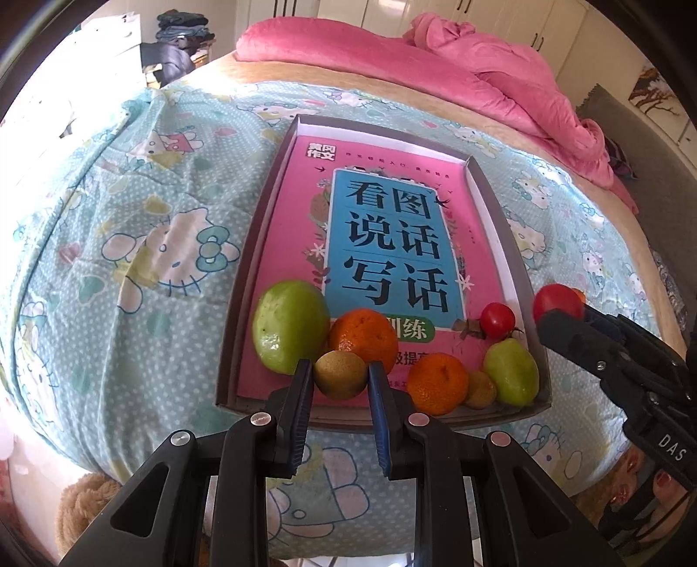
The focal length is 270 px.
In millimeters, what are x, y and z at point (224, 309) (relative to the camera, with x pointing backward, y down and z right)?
(-165, 7, -79)

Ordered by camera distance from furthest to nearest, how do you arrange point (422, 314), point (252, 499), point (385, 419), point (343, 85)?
point (343, 85) → point (422, 314) → point (385, 419) → point (252, 499)

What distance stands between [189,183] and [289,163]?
0.103 meters

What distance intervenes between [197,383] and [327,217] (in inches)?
6.37

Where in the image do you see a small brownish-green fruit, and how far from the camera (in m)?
[341,374], 0.110 m

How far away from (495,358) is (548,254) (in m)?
0.232

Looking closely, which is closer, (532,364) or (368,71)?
(532,364)

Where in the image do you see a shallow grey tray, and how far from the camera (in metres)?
(244, 279), 0.159 metres

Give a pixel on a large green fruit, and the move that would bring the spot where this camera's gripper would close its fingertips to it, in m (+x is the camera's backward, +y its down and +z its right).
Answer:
[291,333], offset (0.000, -0.018, -0.025)

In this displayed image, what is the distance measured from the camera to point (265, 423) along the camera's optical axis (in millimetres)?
76

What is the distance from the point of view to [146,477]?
0.150ft

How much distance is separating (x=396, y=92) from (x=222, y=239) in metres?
0.503

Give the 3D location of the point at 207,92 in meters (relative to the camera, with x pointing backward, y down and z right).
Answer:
(-0.280, -0.314, -0.207)

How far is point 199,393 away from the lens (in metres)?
0.140

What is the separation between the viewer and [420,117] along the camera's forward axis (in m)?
0.394

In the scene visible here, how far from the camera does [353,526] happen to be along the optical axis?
0.412 ft

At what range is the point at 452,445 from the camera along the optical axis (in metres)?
0.065

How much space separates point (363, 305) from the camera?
0.611 feet

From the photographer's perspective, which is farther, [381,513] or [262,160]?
[262,160]

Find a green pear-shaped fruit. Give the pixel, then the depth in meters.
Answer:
(512, 372), 0.147 meters

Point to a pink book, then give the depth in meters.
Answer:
(392, 227), 0.226 meters

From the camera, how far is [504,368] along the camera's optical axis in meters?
0.152

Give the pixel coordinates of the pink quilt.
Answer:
(479, 74)
